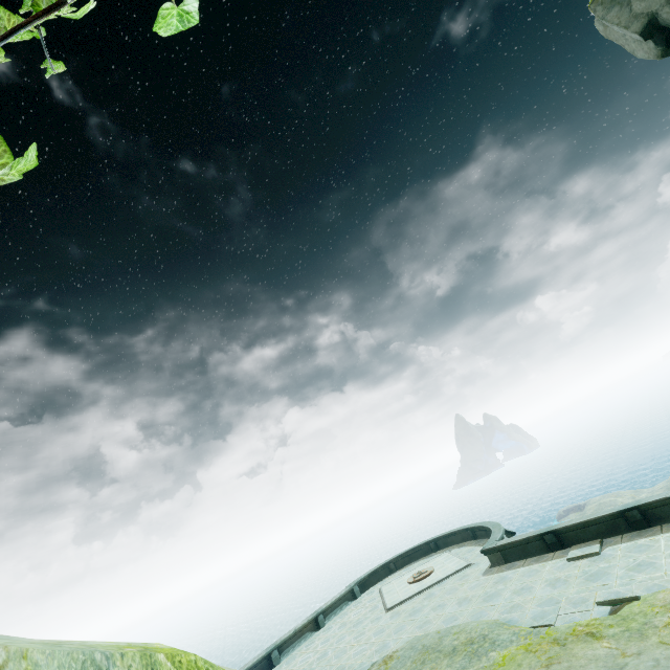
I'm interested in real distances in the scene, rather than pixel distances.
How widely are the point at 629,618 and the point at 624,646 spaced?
3.79 feet

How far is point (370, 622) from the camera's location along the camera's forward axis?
18641 mm

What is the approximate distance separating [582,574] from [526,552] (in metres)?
4.45

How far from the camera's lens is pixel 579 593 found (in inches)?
463

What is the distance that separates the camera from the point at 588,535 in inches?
602

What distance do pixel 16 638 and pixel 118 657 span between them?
55.9 inches

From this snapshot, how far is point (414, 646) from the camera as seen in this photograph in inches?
499

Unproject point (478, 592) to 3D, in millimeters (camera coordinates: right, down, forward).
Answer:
(6758, 12065, 15727)

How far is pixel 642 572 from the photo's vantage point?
36.7ft

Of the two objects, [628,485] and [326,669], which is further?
[628,485]

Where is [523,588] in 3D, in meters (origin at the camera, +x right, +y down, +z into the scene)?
(7.87, 10.57, 13.95)

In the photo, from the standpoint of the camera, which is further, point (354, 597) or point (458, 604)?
point (354, 597)

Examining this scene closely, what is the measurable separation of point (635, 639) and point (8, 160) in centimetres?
1286

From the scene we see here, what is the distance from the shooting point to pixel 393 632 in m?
15.9

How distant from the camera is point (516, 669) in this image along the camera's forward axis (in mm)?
8648

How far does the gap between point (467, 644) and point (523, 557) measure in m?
8.12

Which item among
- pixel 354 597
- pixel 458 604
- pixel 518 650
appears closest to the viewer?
pixel 518 650

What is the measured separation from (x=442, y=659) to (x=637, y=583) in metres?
6.56

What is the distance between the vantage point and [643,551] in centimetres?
1238

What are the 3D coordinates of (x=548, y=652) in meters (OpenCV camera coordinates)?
(5.51, 8.22, 8.66)

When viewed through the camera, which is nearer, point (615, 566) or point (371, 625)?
point (615, 566)

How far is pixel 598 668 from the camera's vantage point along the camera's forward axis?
7457 millimetres

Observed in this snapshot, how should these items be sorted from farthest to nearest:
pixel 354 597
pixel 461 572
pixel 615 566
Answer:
1. pixel 354 597
2. pixel 461 572
3. pixel 615 566
